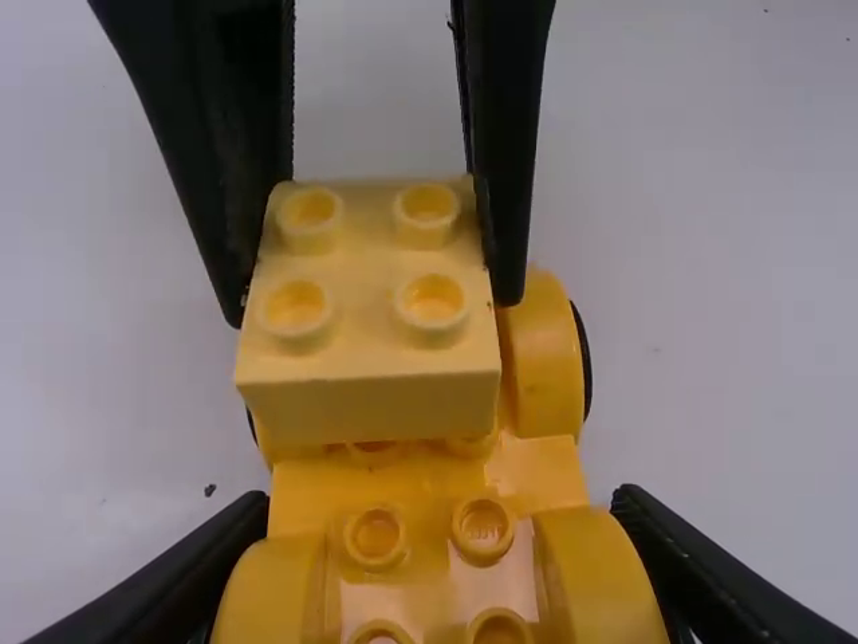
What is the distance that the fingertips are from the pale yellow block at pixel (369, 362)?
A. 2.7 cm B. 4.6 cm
B. 4.6 cm
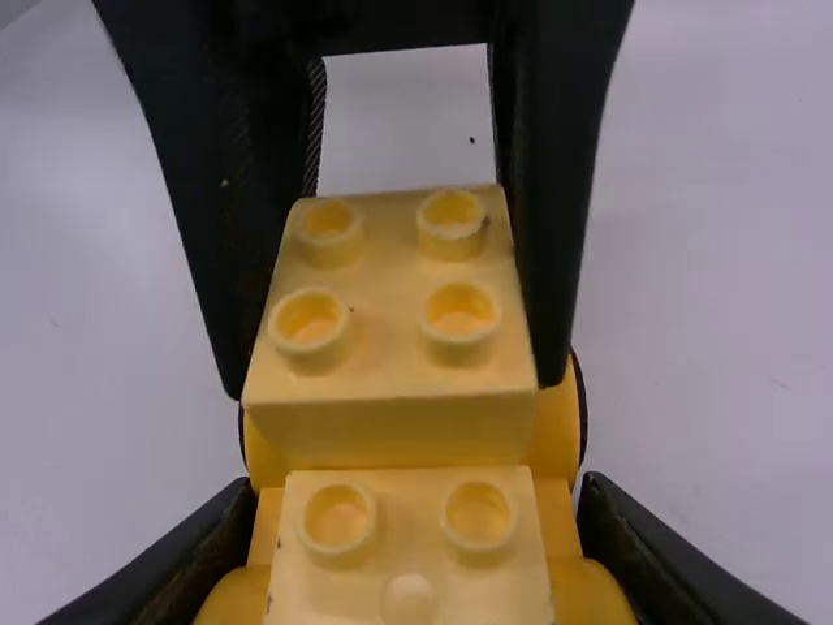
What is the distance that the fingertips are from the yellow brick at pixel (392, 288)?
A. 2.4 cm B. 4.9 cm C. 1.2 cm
B. 4.9 cm
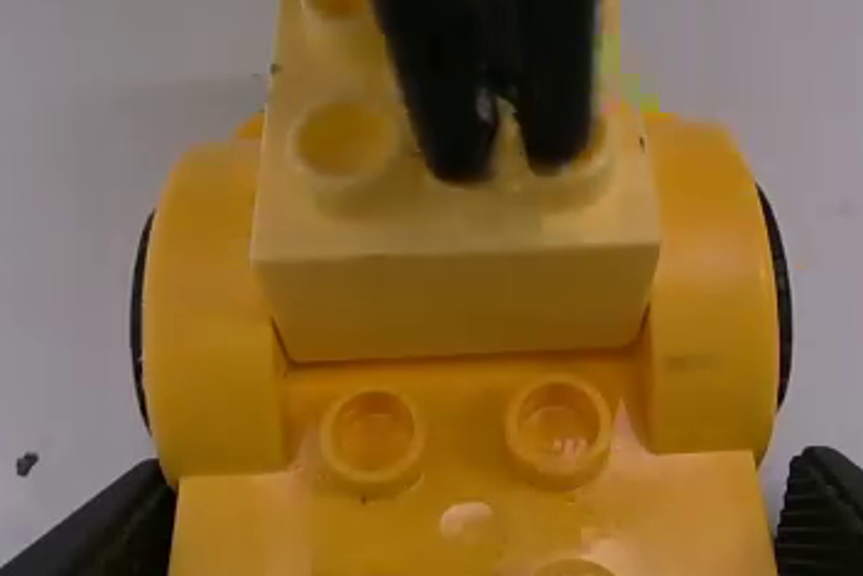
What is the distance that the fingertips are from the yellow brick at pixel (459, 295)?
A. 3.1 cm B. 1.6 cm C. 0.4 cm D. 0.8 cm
A. 3.1 cm
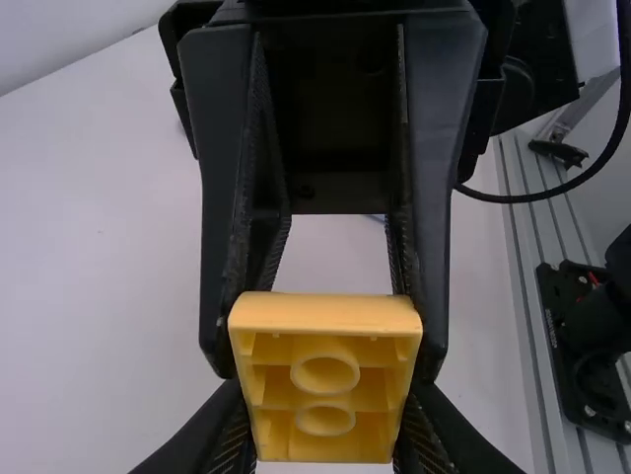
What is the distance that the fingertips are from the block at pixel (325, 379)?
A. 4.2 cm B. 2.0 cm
B. 2.0 cm
